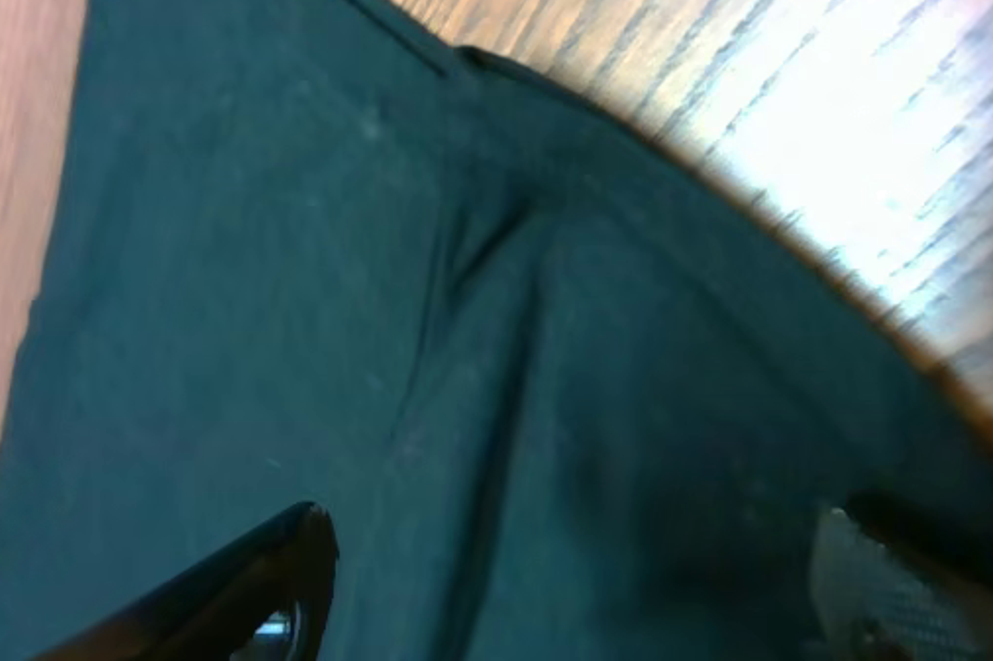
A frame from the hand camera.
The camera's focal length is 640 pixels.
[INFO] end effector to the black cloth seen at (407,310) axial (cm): 8
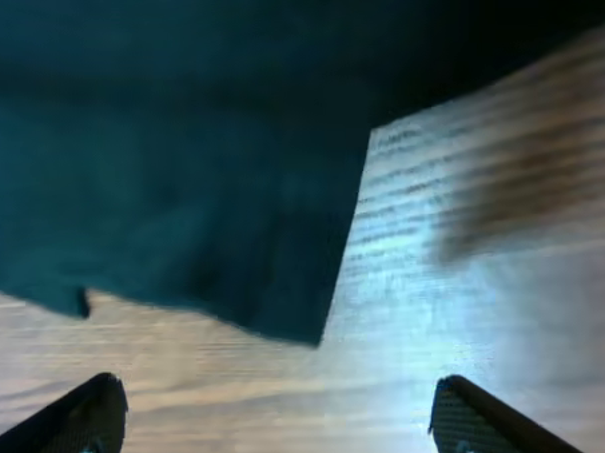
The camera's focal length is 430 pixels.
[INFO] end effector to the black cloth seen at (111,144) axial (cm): 4
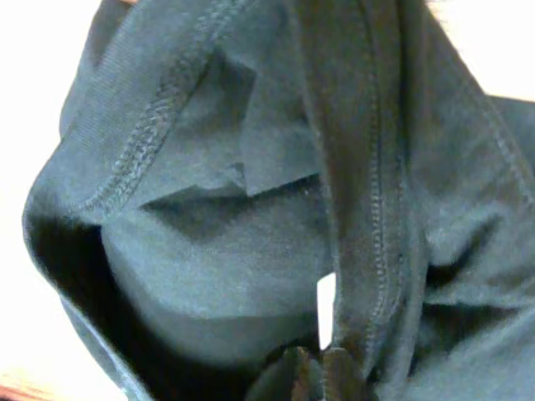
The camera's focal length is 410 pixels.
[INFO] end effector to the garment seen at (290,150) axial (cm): 4
